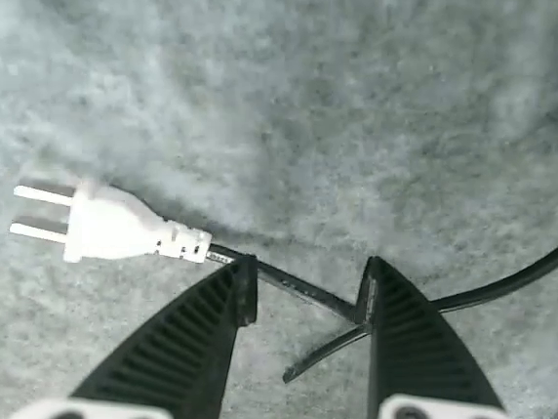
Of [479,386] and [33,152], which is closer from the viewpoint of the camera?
[479,386]

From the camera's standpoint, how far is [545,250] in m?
0.131

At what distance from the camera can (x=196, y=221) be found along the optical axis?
0.427ft

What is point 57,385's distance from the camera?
17.5 cm

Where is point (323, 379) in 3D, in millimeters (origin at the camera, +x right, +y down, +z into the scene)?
(17, 64, 168)

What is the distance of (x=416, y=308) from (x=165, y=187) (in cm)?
7.4

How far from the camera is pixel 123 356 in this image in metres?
0.089

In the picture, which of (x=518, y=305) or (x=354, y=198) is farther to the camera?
(x=518, y=305)

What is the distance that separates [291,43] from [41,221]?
89 millimetres

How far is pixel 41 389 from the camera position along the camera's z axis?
17.7 centimetres

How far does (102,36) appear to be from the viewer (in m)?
0.102

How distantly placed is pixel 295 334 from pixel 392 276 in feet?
0.173

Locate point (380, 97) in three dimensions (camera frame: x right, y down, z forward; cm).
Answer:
(2.5, -2.8, 10.7)

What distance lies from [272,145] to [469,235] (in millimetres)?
65

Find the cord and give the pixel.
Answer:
(283, 278)

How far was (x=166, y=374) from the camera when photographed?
87 mm

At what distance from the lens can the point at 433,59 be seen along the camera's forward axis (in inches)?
3.98

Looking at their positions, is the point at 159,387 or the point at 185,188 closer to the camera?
the point at 159,387
